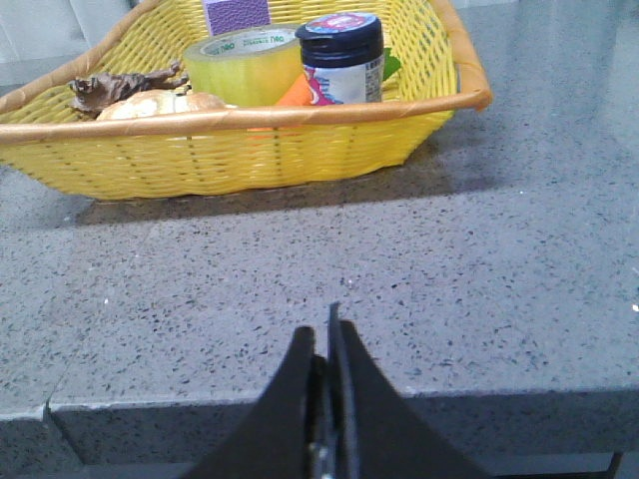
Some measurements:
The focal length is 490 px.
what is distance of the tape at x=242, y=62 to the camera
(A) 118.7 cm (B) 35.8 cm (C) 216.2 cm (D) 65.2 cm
B
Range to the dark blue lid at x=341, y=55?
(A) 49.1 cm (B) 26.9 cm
B
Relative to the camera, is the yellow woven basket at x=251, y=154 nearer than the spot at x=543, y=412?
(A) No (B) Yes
A
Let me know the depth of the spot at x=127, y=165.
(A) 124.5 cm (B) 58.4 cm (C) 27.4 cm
C
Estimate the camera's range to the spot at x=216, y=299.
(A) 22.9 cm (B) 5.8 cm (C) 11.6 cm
A
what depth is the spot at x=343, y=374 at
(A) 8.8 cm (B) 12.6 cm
A
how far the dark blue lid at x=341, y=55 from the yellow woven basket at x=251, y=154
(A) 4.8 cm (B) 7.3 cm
B
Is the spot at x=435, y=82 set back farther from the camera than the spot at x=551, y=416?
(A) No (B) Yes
B
